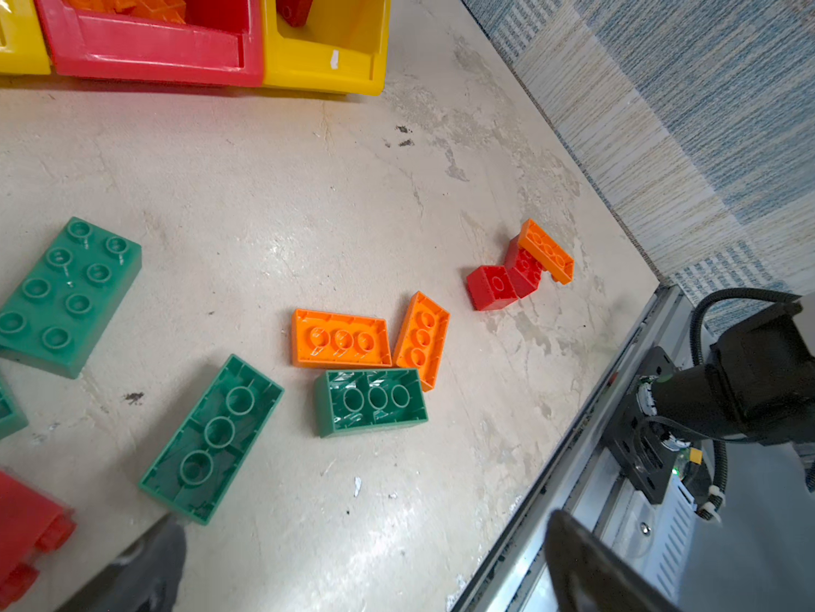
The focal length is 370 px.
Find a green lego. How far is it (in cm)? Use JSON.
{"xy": [190, 476], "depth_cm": 16.0}
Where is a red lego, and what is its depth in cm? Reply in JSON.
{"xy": [488, 283], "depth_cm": 30.6}
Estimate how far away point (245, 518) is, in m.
0.177
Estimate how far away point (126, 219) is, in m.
0.206
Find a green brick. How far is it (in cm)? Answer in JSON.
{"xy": [44, 331], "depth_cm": 14.9}
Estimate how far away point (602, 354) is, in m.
0.397
